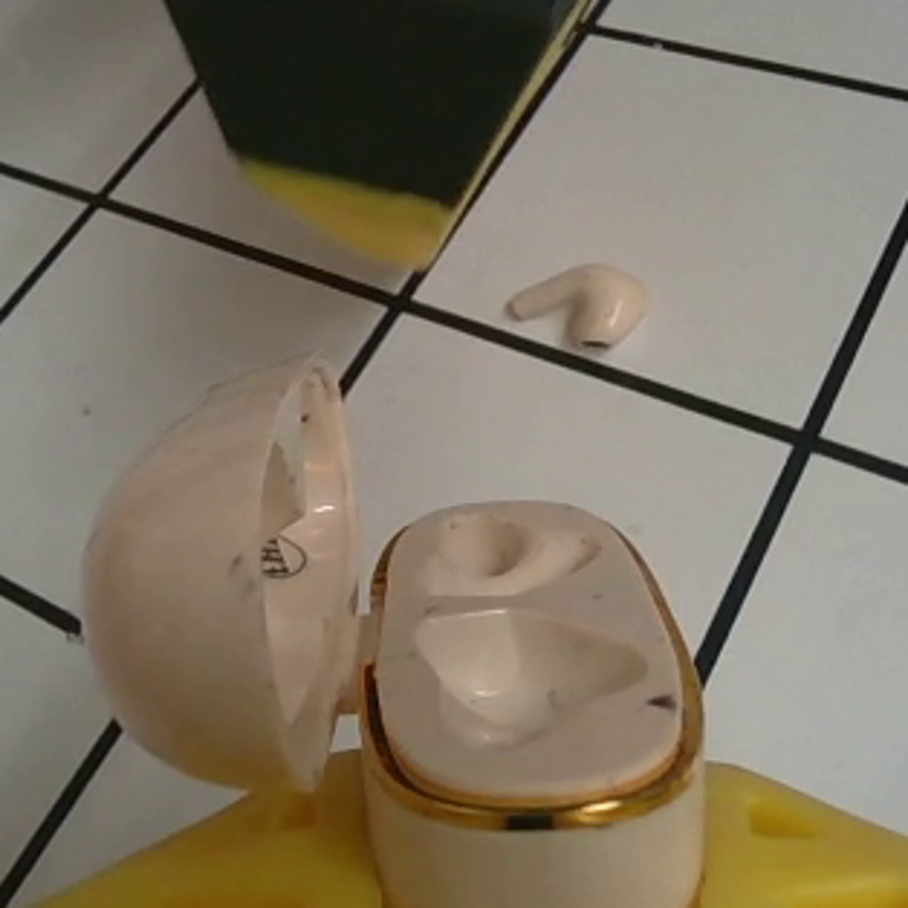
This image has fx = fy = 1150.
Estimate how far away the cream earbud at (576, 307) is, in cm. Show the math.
Physical size ≈ 1.9 cm
Endpoints: (563, 336), (597, 263)
Apparent size = √((597 - 563)² + (336 - 263)²) = 81 px
Depth = focal length · physical size / apparent size = 1150 · 1.9 / 81 = 27.0 cm
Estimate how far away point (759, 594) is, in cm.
21.8
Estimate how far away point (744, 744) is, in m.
0.20
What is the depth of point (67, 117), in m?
0.33
